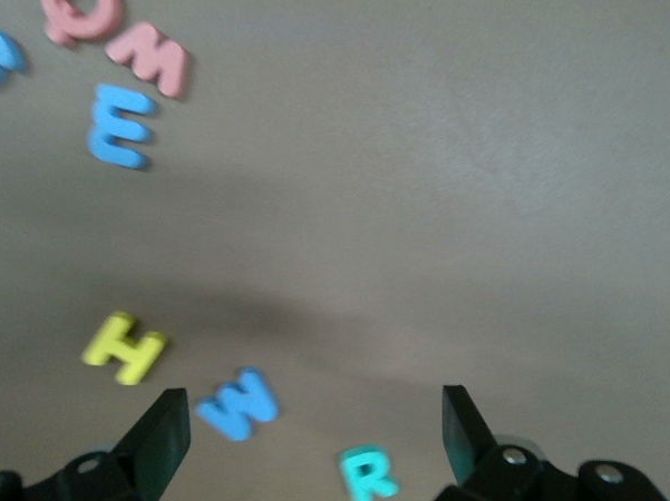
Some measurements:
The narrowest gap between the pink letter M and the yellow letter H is 11 cm.
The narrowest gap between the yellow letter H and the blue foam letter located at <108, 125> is 8 cm.
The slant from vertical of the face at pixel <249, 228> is 90°.
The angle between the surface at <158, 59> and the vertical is 88°.
